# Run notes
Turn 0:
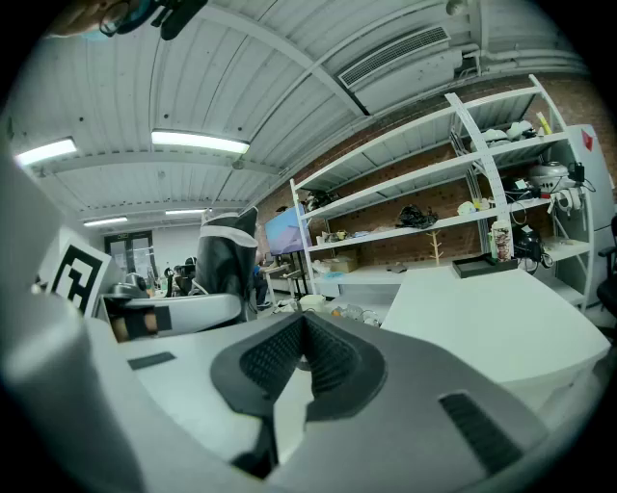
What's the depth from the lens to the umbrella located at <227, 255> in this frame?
Approximately 0.14 m
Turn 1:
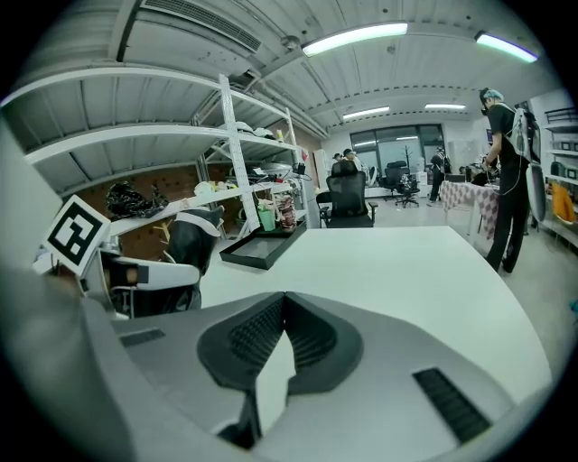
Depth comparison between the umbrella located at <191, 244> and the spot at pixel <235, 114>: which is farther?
The spot at pixel <235, 114>
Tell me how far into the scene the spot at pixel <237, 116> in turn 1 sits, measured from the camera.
Approximately 1.21 m
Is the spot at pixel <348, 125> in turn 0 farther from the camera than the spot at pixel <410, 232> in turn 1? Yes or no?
Yes
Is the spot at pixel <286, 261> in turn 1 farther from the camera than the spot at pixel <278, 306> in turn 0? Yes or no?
No
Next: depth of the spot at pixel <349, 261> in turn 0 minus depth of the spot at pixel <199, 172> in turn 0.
Approximately -0.72 m
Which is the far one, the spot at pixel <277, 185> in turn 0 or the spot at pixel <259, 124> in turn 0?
The spot at pixel <277, 185> in turn 0
